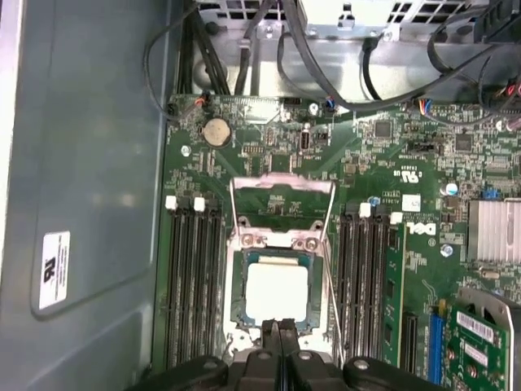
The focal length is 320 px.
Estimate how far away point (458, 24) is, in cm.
24.3
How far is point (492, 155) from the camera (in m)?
0.231
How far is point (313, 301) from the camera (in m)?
0.233
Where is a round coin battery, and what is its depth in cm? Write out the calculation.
Pixel: (216, 131)
Edge pixels: (208, 121), (225, 143)
Span in pixels = √((225 - 208)² + (143 - 121)²) = 28 px
Real span ≈ 2.1 cm
Depth = focal length · real span / span in pixels = 320 · 2.1 / 28 = 24.0 cm
